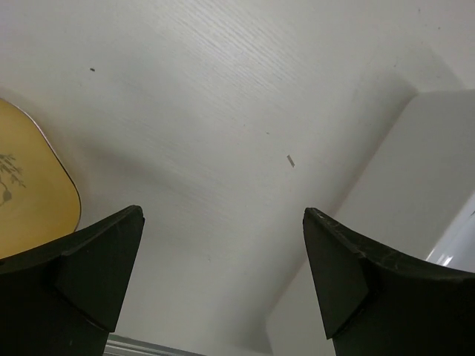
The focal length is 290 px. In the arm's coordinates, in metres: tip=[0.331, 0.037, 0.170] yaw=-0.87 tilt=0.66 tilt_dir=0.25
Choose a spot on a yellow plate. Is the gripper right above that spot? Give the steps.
Yellow plate: at (40, 204)
Going straight down, the gripper lands at: (178, 152)
Error right in the picture ~ -0.131 m
Error up in the picture ~ -0.041 m
Picture right, in the arm's axes = (cos(yaw), sin(yaw)) = (cos(-0.87), sin(-0.87)) = (0.645, -0.764)
Picture up, in the arm's axes = (-sin(yaw), cos(yaw)) = (0.764, 0.645)
Move = error right * picture right + error up * picture up = -0.131 * (0.645, -0.764) + (-0.041) * (0.764, 0.645) = (-0.116, 0.074) m
New position = tip + move = (0.331, 0.037) + (-0.116, 0.074) = (0.215, 0.111) m
Length of the move = sqrt((-0.116)**2 + 0.074**2) = 0.138 m
Lined up (within 0.02 m)? 0.138 >= 0.02, so no
